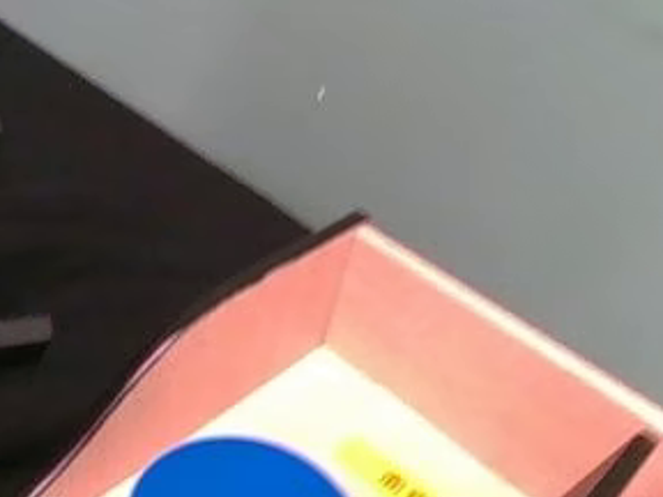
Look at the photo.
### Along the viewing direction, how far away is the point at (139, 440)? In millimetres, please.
260 millimetres.

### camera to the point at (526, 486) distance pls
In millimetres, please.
297 millimetres.

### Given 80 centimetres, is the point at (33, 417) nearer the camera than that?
Yep.

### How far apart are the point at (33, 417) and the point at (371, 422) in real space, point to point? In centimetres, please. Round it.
16 centimetres.

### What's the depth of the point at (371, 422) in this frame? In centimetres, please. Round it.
31 centimetres.

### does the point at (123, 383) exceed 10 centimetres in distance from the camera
Yep.

